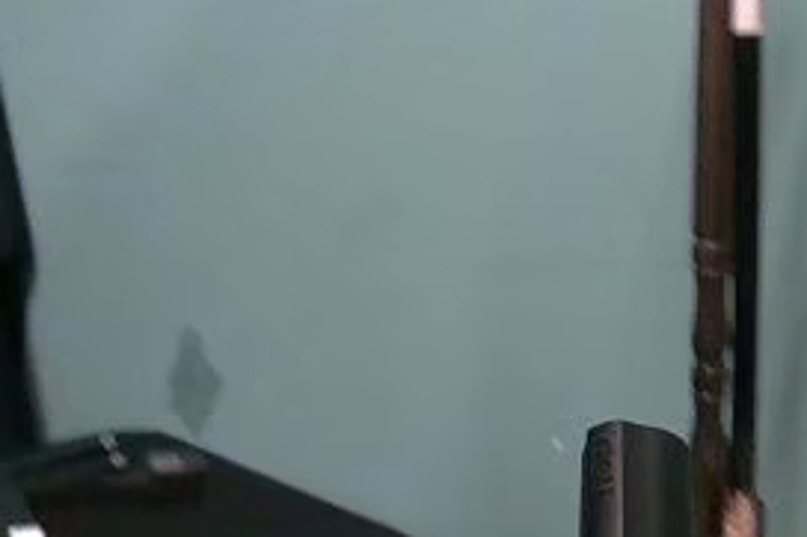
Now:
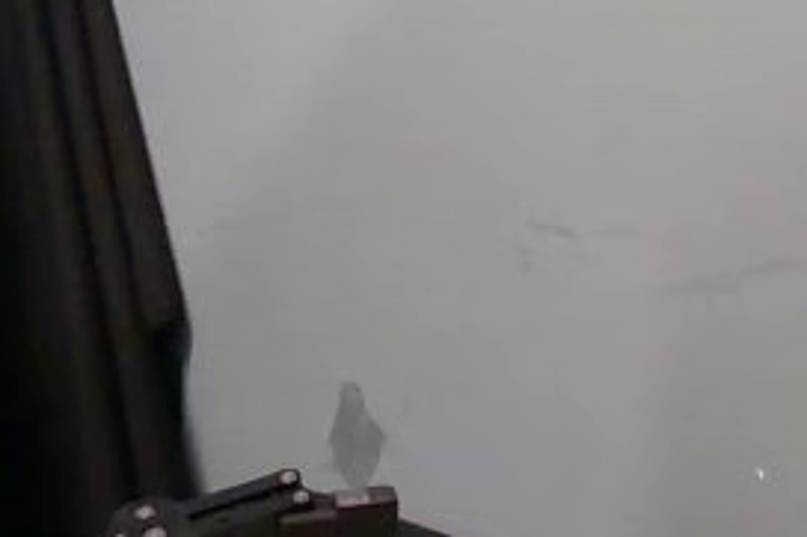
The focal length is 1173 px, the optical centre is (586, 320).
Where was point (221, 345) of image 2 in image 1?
[65, 280]
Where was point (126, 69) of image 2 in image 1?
out of view
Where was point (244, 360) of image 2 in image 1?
[88, 297]
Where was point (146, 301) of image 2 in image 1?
out of view
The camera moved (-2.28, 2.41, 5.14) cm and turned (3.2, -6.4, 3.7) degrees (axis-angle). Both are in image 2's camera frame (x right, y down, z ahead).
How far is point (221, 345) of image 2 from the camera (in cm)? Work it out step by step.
In image 1: (65, 280)
Lens distortion: small
Without the rotation = (65, 280) rotated by (-3.2, 6.4, -3.7) degrees = (215, 374)
Disparity in y = 374 - 345 = 29 px
Pixels from centre = 374 - 320 = 54 px
Depth = (focal length * move down - pixels from centre * move ahead) / disparity = (1173 * 2.41 - 54 * 5.14) / 29 = (2826.93 - 277.56) / 29 = 2549.37 / 29 = 87.9 cm
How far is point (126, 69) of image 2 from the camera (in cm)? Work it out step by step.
In image 1: out of view, so can't triangulate
Depth ~ 87.9 cm
